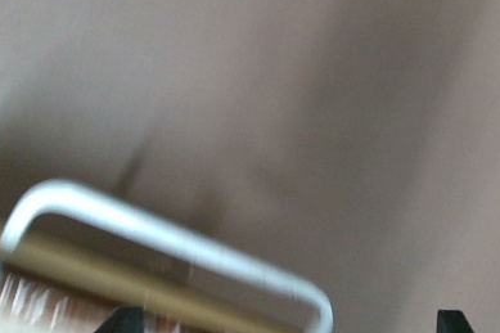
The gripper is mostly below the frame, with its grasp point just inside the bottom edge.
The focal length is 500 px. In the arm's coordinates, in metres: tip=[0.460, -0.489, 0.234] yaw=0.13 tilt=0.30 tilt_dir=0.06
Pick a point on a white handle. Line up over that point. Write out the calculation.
White handle: pixel (68, 198)
Where the gripper would land: (219, 181)
Offset right in the image: about -0.085 m
Offset up in the image: about 0.023 m (measured in the arm's xy plane; from this camera angle, the point appears below the landing spot)
Image right, in the arm's axes = (cos(yaw), sin(yaw)) = (cos(0.13), sin(0.13)) = (0.992, 0.130)
Image up, in the arm's axes = (-sin(yaw), cos(yaw)) = (-0.130, 0.992)
Move = offset right * image right + offset up * image up = -0.085 * (0.992, 0.130) + 0.023 * (-0.130, 0.992) = (-0.087, 0.012) m
Target = tip + move = (0.460, -0.489) + (-0.087, 0.012) = (0.373, -0.477) m
Length of the move = sqrt((-0.087)^2 + 0.012^2) = 0.088 m
Lined up before moving (within 0.02 m)? 0.088 >= 0.02, so no
